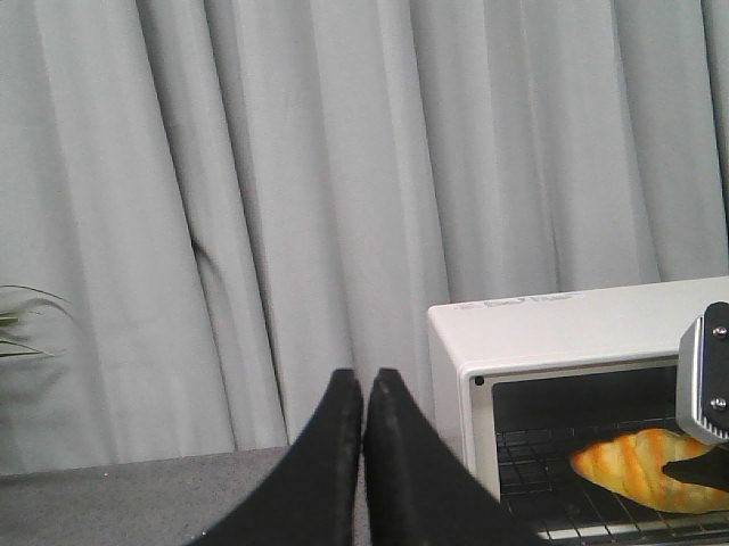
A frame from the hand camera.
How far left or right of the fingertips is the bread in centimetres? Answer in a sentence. That's 21.3 centimetres right.
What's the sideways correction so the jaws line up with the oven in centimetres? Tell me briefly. About 14.7 centimetres right, I think.
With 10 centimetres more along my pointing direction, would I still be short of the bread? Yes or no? Yes
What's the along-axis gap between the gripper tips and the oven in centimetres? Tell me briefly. Estimated 29.0 centimetres.
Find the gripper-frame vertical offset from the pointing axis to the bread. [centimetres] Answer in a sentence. Nudge it 25.2 centimetres down.
